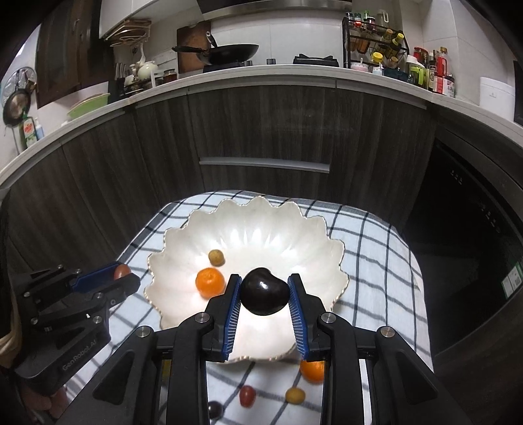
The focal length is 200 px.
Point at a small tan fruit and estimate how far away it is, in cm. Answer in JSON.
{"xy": [216, 257], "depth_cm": 31.9}
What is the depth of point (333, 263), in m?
0.27
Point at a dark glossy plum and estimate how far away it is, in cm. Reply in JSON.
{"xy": [265, 291], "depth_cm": 10.5}
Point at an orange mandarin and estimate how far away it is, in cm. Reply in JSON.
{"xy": [210, 281], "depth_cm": 26.8}
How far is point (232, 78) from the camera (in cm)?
59.5
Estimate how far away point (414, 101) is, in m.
0.46
